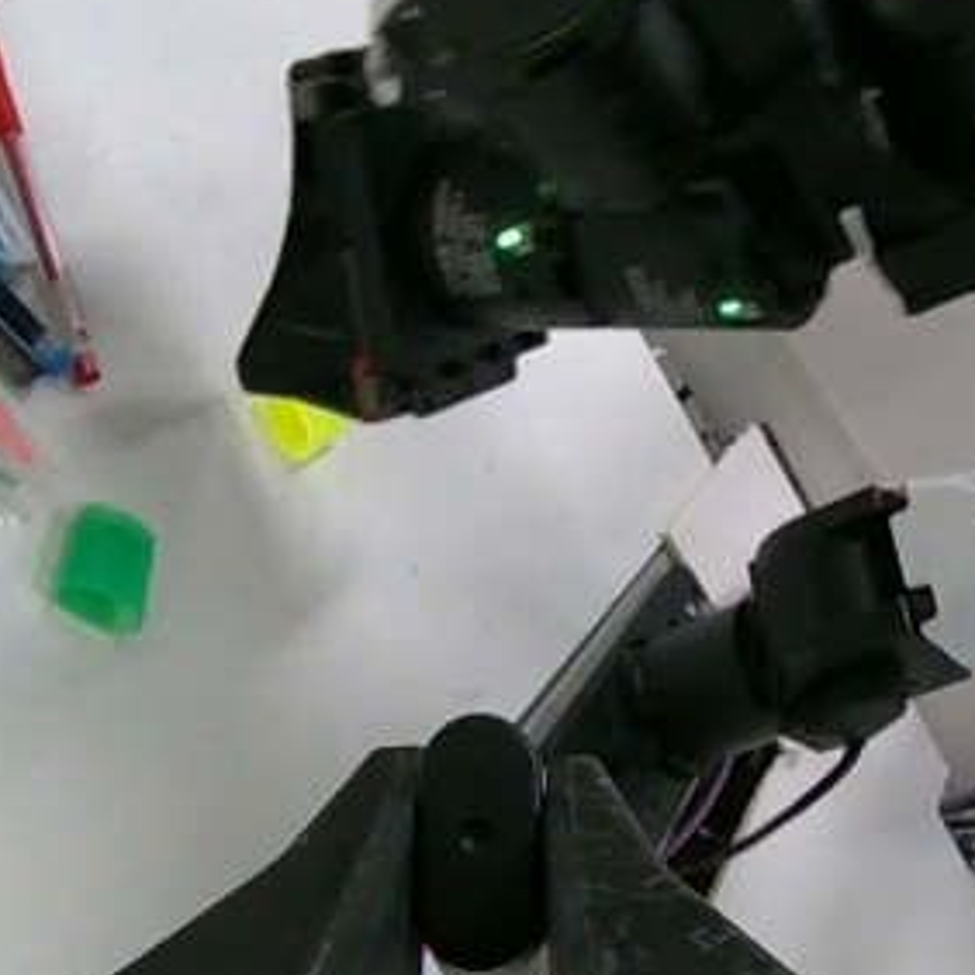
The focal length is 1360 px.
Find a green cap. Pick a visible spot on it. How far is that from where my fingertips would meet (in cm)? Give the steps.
Where the fingertips would meet: at (485, 778), depth ~ 14.9 cm
Green cap: at (101, 586), depth ~ 38.0 cm
Ahead = object depth - fingertip depth = 38.0 - 14.9 = 23.1 cm
Right of the fingertips ~ -11.7 cm
Down from the fingertips ~ -2.9 cm
Total distance = sqrt(ahead**2 + right**2 + down**2) = sqrt(23.1**2 + (-11.7)**2 + (-2.9)**2) = 26.1 cm
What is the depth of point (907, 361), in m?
0.833
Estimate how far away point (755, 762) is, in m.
0.694
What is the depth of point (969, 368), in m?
0.823
